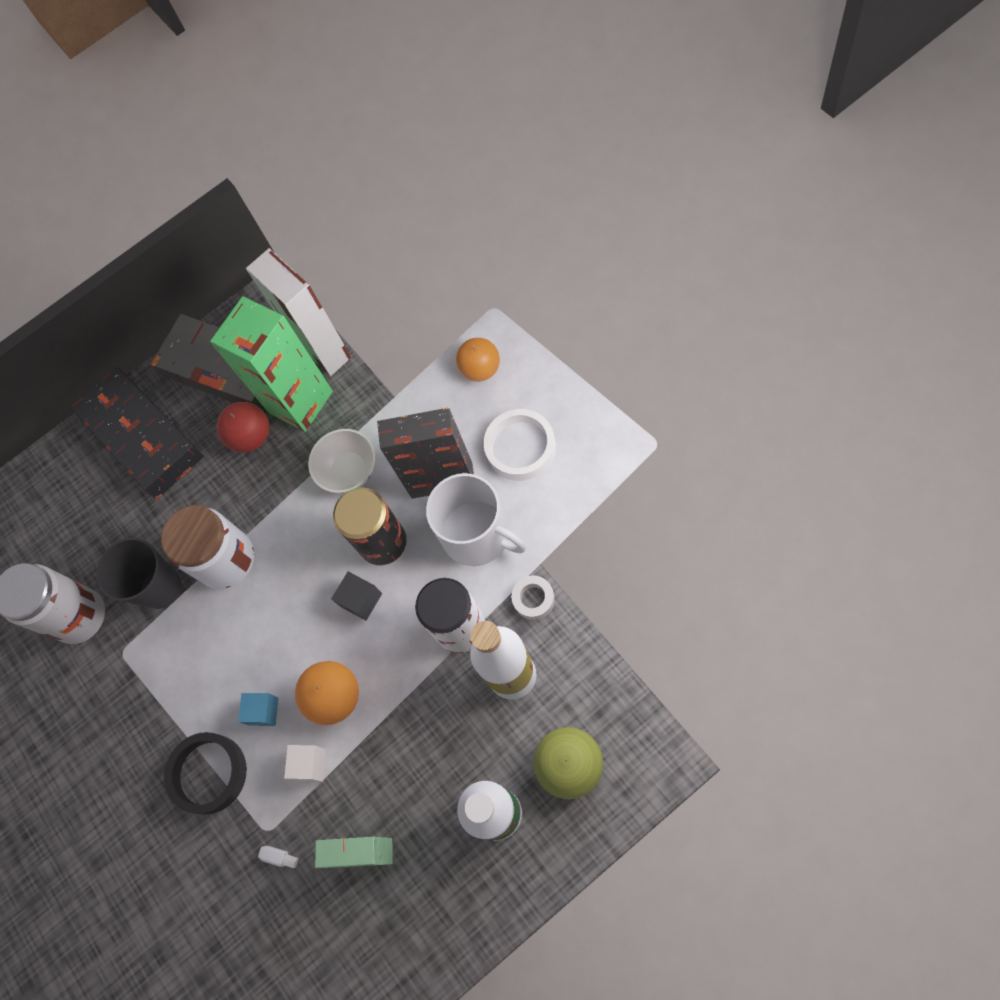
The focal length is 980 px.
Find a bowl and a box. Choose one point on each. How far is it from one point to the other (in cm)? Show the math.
Bowl: pixel (342, 461), depth ~ 133.5 cm
Box: pixel (299, 310), depth ~ 123.8 cm
Difference in the image plane ~ 19.2 cm
Depth difference = 133.5 - 123.8 = 9.7 cm
Distance = sqrt(difference in the image plane**2 + depth difference**2) = sqrt(19.2**2 + 9.7**2) = 21.5 cm
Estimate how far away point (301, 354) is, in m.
1.26
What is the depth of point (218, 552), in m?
1.21
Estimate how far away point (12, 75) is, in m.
2.99
